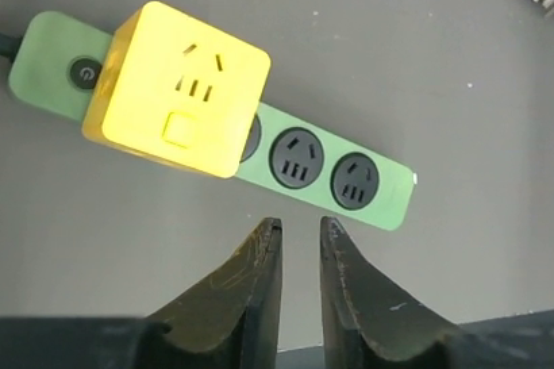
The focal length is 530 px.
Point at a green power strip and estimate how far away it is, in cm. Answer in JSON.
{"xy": [56, 69], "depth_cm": 24.9}
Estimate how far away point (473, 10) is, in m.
0.415
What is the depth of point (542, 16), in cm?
45.5
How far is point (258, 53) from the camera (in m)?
0.231
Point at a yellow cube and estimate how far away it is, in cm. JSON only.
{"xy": [179, 87], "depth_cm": 21.5}
